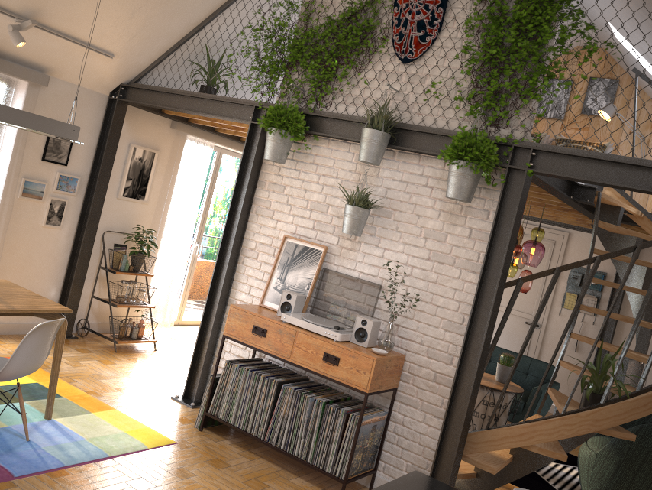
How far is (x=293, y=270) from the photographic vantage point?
519 centimetres

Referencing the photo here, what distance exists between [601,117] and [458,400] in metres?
5.68

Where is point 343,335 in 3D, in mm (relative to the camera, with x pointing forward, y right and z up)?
(4549, 121, -602)

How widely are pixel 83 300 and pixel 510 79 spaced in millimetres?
4716

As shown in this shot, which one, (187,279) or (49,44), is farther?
(187,279)

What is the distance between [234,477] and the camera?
4.38 metres

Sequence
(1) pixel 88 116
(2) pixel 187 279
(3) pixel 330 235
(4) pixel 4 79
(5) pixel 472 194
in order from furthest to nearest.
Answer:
(2) pixel 187 279, (1) pixel 88 116, (4) pixel 4 79, (3) pixel 330 235, (5) pixel 472 194

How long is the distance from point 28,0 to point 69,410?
3.08 m

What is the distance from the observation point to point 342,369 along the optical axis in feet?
14.6

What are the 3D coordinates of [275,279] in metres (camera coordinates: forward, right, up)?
(5.25, -0.39, -0.26)

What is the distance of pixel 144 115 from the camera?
22.8 feet

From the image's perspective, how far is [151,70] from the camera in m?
6.36

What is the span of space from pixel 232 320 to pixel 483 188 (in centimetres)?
203

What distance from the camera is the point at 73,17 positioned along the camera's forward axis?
18.0ft

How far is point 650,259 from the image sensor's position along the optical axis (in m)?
8.23

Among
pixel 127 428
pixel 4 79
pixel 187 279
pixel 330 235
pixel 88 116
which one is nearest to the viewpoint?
pixel 127 428

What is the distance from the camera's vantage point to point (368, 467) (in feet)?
15.2

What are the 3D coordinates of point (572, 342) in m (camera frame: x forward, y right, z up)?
(8.63, 3.15, -1.25)

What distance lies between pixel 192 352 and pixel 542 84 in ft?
15.1

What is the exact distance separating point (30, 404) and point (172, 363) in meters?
2.01

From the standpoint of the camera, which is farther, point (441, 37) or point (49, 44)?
point (49, 44)

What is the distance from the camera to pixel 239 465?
15.0ft

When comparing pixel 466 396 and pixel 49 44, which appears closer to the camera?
pixel 466 396
